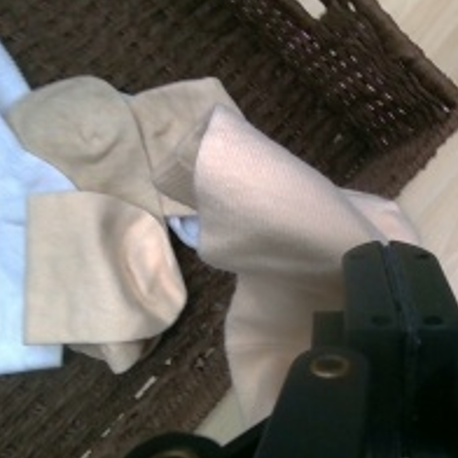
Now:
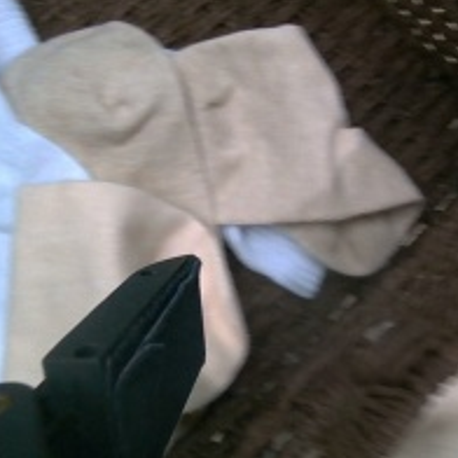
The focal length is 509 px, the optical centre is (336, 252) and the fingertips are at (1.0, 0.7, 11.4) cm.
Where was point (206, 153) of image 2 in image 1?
[154, 167]
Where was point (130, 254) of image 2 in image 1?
[107, 238]
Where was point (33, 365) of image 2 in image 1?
[46, 312]
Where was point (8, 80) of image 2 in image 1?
[12, 119]
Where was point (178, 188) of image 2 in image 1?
[136, 192]
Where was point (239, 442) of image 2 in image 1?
[182, 357]
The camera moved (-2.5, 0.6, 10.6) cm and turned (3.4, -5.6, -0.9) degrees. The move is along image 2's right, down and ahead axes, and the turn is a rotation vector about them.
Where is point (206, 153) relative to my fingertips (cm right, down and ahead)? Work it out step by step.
Match in image 1: (154, 167)
Lens distortion: small
With the camera's turn undone = (154, 167) rotated by (-3.4, 5.6, 0.9) degrees = (211, 197)
Shift in y = 197 - 153 = 44 px
Pixels from centre = 197 - 252 = -55 px
Depth = (focal length * move down - pixels from centre * move ahead) / shift = (509 * 0.6 - (-55) * 10.6) / 44 = (305.4 - (-583)) / 44 = 888.4 / 44 = 20.2 cm
Right of the camera = (x - centre x) * depth / focal length = (206 - 336) * 20.2 / 509 = -5.2 cm
Down from the camera = (y - centre y) * depth / focal length = (153 - 252) * 20.2 / 509 = -3.9 cm
Offset = (right, down, depth) - fingertips = (-5.2, -3.9, 20.2) - (1.0, 0.7, 11.4) = (-6.2, -4.6, 8.8) cm
Is that point where the fingertips would close? no
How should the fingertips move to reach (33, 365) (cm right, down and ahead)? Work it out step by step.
Match in image 1: (46, 312)
Lens distortion: small
With the camera's turn undone = (46, 312) rotated by (-3.4, 5.6, 0.9) degrees = (105, 335)
Shift in x = 105 - 33 = 72 px
Pixels from centre = 105 - 336 = -231 px
Depth = (focal length * move right - pixels from centre * move ahead) / shift = (509 * (-2.5) - (-231) * 10.6) / 72 = (-1272.5 - (-2448.6)) / 72 = 1176.1 / 72 = 16.3 cm
Right of the camera = (x - centre x) * depth / focal length = (33 - 336) * 16.3 / 509 = -9.7 cm
Down from the camera = (y - centre y) * depth / focal length = (365 - 252) * 16.3 / 509 = 3.6 cm
Offset = (right, down, depth) - fingertips = (-9.7, 3.6, 16.3) - (1.0, 0.7, 11.4) = (-10.7, 2.9, 4.9) cm
Is that point where the fingertips would close? no
